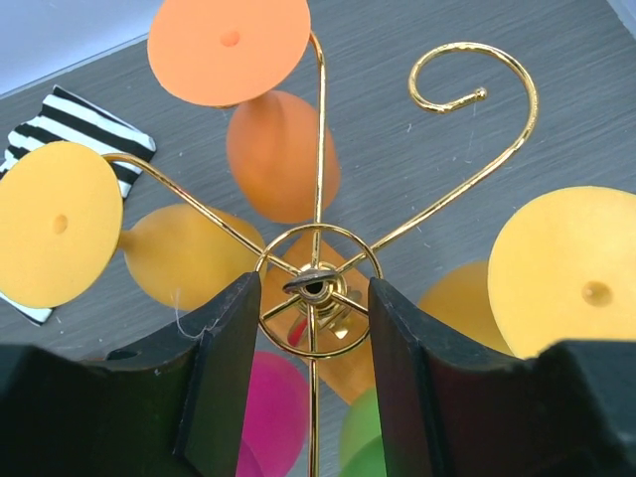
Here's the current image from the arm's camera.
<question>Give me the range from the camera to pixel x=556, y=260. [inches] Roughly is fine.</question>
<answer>~5 in</answer>
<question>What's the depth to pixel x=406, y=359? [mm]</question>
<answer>~86 mm</answer>
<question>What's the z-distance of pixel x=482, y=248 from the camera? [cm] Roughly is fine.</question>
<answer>~47 cm</answer>
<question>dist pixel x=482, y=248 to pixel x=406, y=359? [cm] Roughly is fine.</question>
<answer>~43 cm</answer>
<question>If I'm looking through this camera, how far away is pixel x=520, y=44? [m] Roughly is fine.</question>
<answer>~0.53 m</answer>
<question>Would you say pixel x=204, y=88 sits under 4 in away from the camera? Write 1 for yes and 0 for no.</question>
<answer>0</answer>
